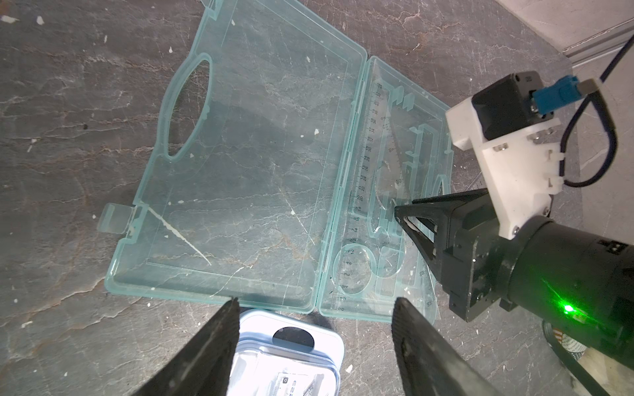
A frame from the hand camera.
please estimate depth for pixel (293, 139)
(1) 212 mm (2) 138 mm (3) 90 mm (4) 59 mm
1
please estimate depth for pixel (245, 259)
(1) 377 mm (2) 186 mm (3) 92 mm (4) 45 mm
2
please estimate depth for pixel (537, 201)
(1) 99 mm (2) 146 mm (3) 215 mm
2
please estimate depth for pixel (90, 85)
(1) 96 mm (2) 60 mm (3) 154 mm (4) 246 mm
3
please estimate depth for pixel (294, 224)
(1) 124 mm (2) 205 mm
2
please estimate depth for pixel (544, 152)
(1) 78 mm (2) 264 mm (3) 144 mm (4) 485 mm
3
